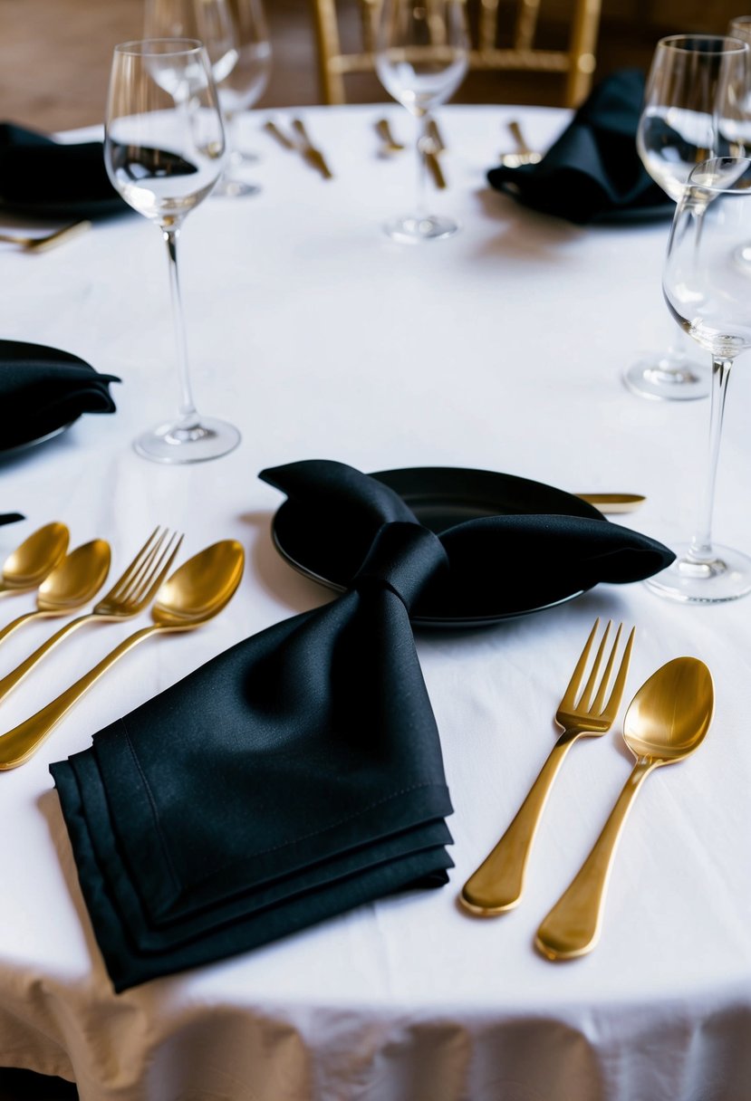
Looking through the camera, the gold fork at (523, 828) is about 29 in away.
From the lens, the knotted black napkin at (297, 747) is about 30 in away.
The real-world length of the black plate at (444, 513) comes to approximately 7 in.
